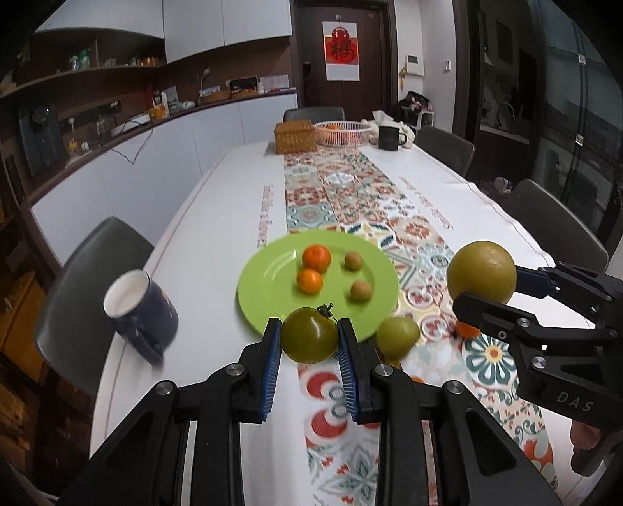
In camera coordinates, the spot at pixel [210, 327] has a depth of 29 centimeters.
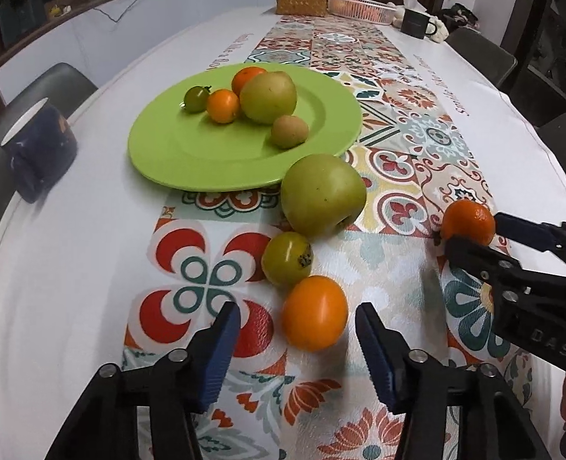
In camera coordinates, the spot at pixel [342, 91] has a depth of 23 centimeters.
